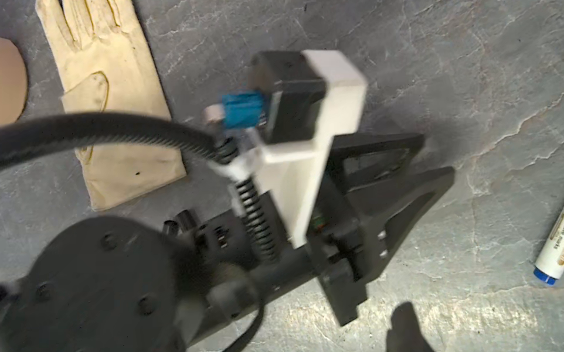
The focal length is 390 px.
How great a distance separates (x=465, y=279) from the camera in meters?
0.277

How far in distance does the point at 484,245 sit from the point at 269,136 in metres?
0.182

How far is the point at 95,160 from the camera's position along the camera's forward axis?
1.402 ft

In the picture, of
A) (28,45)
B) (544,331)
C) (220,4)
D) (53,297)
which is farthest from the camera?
(28,45)

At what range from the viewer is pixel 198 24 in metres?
0.349

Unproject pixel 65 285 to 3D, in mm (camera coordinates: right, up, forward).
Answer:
(-79, -37, 153)

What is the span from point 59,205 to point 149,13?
0.247 metres

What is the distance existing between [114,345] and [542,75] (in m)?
0.262

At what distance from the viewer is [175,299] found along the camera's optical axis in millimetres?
153

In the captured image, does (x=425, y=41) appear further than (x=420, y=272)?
No

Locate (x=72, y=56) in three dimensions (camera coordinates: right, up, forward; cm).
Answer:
(-22.7, 12.3, 42.1)

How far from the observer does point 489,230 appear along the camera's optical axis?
0.869 feet

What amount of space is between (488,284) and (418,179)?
100 millimetres

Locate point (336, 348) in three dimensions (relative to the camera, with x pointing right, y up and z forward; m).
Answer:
(0.044, -0.126, 0.332)

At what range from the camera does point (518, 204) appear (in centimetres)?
25.4

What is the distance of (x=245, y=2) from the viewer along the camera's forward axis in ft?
1.059

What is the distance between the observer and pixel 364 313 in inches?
12.44

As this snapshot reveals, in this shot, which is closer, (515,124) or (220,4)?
(515,124)

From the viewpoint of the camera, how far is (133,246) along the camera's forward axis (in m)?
0.156

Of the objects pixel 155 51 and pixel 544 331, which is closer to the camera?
pixel 544 331

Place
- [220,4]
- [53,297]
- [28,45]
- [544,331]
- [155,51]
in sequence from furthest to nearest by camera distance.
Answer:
[28,45] > [155,51] > [220,4] > [544,331] > [53,297]

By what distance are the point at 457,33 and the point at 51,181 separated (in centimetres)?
46.2

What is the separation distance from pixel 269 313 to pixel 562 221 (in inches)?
9.06
